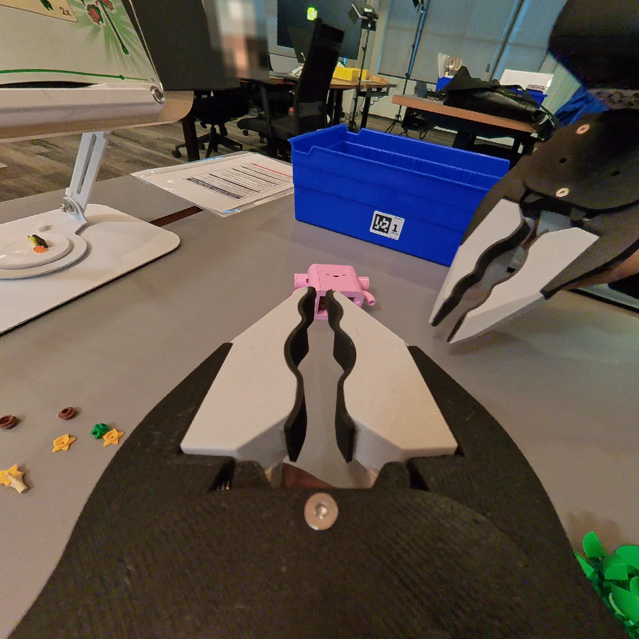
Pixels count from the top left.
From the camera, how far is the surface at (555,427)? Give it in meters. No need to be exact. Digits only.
0.21
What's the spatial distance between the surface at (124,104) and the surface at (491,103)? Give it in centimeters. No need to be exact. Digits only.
152
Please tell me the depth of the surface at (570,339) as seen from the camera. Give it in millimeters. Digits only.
289
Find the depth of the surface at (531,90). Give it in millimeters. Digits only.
1686
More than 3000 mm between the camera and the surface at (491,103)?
no
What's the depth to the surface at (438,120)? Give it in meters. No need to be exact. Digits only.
1.36
